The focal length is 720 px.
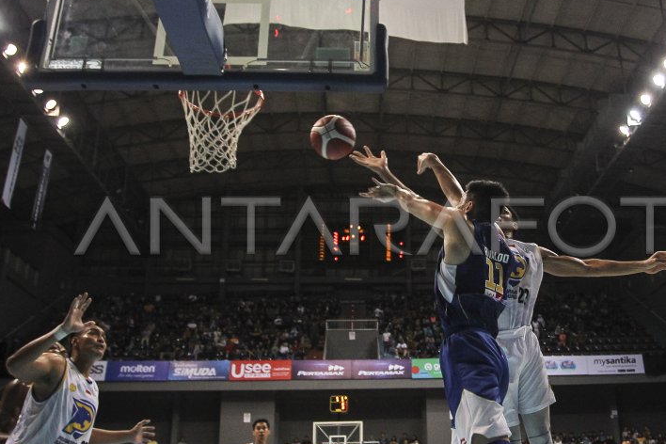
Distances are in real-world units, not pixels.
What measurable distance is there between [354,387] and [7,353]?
44.1 ft

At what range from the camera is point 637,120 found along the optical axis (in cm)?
2138

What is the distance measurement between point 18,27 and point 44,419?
19.1 m

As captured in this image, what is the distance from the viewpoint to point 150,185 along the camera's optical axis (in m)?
34.6

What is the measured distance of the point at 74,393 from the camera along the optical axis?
4.75 metres

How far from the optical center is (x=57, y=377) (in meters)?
4.63

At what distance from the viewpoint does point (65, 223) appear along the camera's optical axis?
35.9 meters

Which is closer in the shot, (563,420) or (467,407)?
(467,407)

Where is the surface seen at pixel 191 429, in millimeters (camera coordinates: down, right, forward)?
(8524, -5738, 30405)

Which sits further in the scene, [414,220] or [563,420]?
[414,220]

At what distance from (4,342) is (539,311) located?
73.4 ft

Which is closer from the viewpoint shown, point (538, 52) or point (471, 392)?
point (471, 392)

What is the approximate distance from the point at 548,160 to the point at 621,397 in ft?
35.3

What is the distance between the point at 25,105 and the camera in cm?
2421

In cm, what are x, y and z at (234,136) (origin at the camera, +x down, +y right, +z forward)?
(-129, -146, 1116)

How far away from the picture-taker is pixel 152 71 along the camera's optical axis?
280 inches

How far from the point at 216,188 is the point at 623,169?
19156 millimetres

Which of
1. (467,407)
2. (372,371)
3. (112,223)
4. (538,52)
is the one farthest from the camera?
(112,223)

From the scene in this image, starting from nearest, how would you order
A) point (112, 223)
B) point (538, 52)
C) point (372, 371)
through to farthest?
point (538, 52)
point (372, 371)
point (112, 223)

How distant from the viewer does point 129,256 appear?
37.4 metres

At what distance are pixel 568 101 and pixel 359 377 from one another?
503 inches

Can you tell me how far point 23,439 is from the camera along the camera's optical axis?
4.53 meters

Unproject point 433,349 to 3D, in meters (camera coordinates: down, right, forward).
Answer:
(5.22, 4.13, 29.27)
